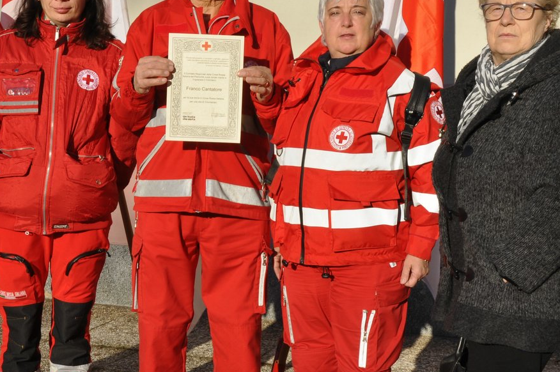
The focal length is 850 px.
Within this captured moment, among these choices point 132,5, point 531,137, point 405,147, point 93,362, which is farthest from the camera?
point 132,5

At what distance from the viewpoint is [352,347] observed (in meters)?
3.12

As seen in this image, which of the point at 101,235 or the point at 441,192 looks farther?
the point at 101,235

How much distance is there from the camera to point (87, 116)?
3.34m

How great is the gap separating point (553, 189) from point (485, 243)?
26 centimetres

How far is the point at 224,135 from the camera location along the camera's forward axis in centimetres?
312

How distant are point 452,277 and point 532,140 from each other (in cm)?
51

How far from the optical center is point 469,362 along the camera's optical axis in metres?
2.65

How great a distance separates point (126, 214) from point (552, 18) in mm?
2879

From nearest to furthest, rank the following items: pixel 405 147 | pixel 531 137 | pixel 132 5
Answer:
1. pixel 531 137
2. pixel 405 147
3. pixel 132 5

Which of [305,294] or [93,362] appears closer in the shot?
[305,294]

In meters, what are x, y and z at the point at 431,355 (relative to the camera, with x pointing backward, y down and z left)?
(-5.47, 1.07, -0.95)

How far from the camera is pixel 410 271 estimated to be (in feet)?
10.1

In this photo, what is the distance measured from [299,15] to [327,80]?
3.00m

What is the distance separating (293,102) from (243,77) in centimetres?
25

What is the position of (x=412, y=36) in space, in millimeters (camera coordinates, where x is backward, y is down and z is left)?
(-5222, -903, -794)

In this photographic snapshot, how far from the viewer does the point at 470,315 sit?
2.59 meters

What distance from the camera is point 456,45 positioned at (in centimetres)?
588

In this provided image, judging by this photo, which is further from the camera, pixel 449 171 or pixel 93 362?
pixel 93 362

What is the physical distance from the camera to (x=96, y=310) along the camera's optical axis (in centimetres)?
623

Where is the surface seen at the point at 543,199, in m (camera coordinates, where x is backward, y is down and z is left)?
(-2.46, 0.04, -0.74)

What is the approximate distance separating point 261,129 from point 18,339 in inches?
50.3

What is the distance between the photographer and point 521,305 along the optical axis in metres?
2.51
